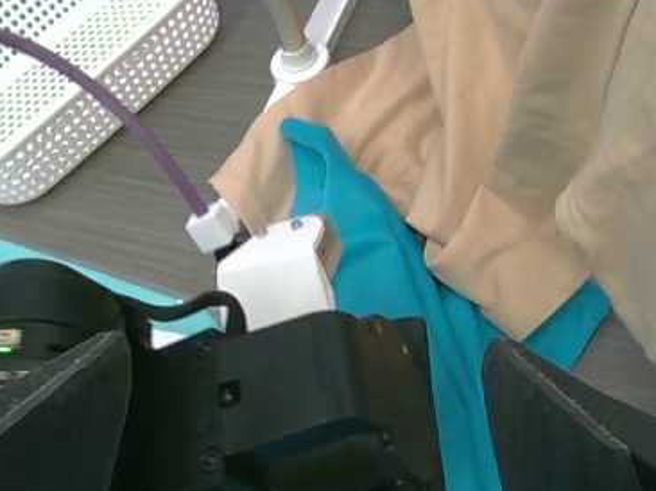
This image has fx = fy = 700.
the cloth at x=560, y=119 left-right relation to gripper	right
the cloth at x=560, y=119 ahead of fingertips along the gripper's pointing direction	218 mm
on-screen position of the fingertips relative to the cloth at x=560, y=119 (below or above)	below
